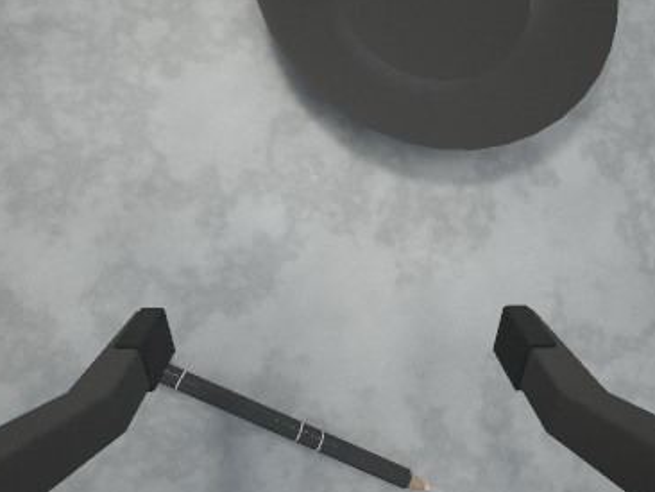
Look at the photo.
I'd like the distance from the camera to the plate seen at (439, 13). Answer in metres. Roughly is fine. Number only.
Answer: 0.18
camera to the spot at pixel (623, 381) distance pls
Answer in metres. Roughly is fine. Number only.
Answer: 0.17
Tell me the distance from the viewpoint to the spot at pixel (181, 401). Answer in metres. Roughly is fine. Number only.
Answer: 0.15
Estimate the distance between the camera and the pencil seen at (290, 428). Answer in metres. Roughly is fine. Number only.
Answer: 0.15
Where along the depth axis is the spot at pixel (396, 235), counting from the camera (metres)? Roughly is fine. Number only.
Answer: 0.17
